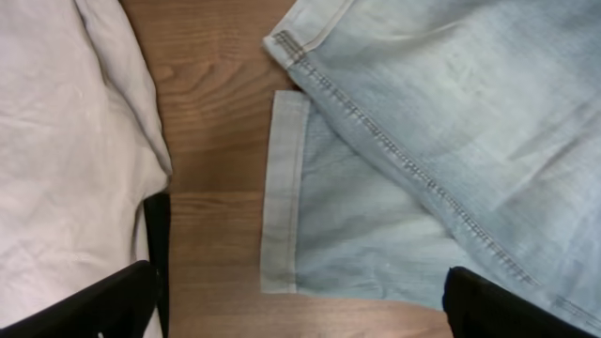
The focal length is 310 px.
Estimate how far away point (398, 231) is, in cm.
30.9
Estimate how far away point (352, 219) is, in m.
0.31
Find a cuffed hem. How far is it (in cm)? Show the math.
Location: (281, 188)
Opposite edges: (276, 292), (291, 90)
Apparent span = sqrt((291 - 276)^2 + (292 - 90)^2) = 203 px
Physical span ≈ 20.6 cm
Depth = focal length * physical span / apparent span = 310 * 20.6 / 203 = 31.5 cm
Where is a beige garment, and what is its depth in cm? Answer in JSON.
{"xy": [65, 122], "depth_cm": 26.0}
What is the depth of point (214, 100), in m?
0.29
